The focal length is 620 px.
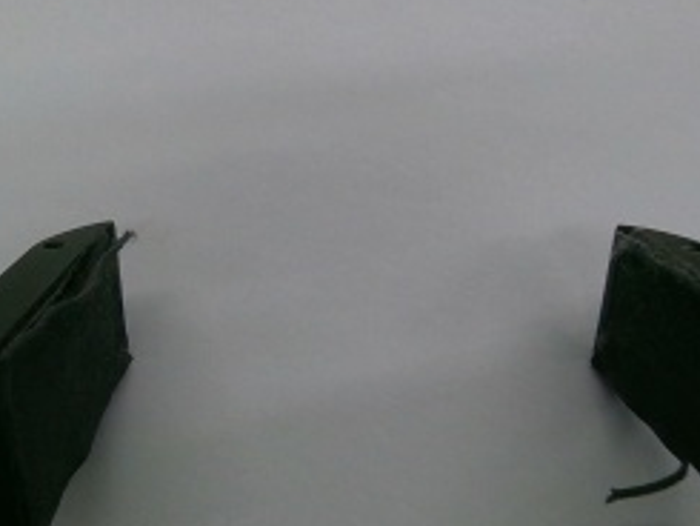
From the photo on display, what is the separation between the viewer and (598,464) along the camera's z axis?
11.1 cm

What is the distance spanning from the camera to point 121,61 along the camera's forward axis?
16.4 cm

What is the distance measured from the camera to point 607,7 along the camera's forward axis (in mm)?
183

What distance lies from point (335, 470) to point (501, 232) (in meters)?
0.067

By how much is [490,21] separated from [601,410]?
114 mm

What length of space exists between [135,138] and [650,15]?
148mm

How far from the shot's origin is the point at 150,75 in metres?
0.163

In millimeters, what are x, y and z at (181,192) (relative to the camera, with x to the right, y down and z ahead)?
(-42, -17, 149)

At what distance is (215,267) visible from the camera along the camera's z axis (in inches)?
5.59

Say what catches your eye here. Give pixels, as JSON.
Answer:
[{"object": "thin stray wire", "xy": [650, 490]}]

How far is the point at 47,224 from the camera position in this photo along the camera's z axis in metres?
0.143

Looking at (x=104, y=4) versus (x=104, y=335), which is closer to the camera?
(x=104, y=335)

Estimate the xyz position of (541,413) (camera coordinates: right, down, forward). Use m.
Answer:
(0.038, 0.030, 0.129)

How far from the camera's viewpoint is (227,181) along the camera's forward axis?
15.1 centimetres

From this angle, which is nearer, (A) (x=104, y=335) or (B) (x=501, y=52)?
(A) (x=104, y=335)

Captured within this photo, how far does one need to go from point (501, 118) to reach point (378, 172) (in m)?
0.037

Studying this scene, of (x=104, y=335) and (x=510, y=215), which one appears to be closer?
(x=104, y=335)

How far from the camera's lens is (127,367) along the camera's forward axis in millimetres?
115
